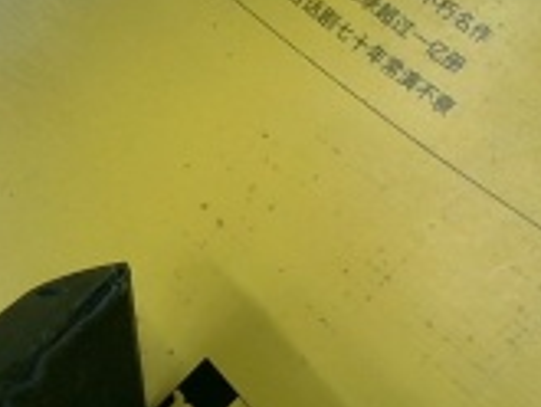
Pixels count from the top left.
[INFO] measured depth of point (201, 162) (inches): 5.0
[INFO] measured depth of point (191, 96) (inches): 5.4
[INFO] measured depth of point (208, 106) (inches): 5.2
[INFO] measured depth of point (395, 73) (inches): 4.6
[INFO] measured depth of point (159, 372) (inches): 4.1
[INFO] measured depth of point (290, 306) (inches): 4.0
